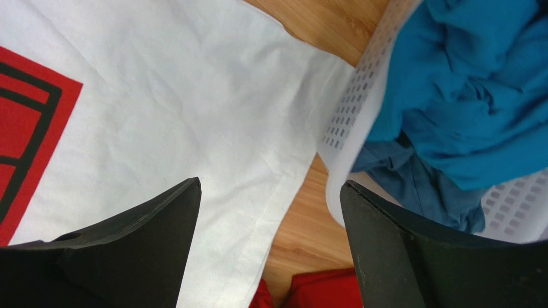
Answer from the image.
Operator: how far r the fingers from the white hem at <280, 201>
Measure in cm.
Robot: 15.6
